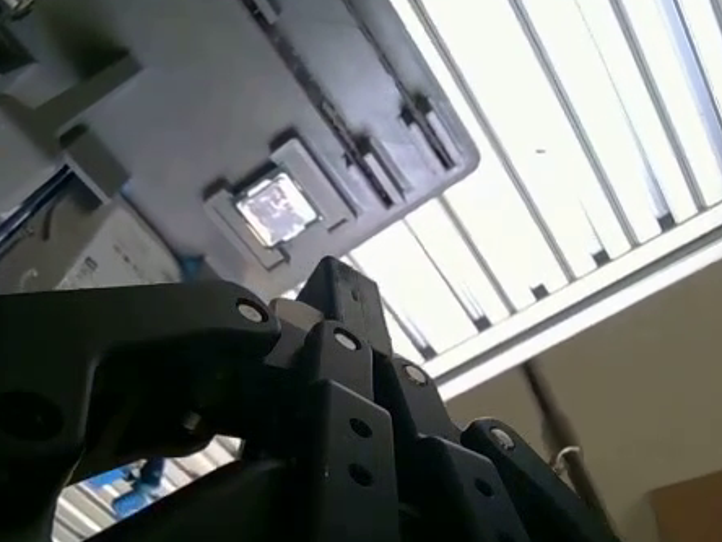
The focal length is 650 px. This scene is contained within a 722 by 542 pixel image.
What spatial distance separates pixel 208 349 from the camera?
3.92 inches

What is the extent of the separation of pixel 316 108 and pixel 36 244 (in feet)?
0.494

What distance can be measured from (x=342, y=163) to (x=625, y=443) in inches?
52.40

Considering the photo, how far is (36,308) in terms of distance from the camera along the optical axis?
8.3 cm

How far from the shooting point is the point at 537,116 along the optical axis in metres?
0.351

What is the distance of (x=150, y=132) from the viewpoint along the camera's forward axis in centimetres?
33.3

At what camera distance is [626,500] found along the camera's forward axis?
5.027 ft

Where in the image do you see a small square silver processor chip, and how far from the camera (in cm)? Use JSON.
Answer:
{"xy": [275, 215], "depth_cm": 34.7}

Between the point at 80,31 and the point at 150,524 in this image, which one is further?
the point at 80,31

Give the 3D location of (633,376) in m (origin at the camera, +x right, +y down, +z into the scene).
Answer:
(0.558, 0.219, 1.343)

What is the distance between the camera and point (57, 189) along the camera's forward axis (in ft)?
0.982

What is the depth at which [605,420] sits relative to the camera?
55.63 inches

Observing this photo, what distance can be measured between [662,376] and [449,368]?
3.583 feet

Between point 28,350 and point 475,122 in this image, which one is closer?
point 28,350

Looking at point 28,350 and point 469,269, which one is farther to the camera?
point 469,269

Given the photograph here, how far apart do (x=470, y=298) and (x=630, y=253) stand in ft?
0.313

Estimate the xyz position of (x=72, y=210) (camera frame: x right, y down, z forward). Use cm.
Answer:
(-13.7, -2.9, 29.9)

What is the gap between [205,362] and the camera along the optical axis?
0.329ft
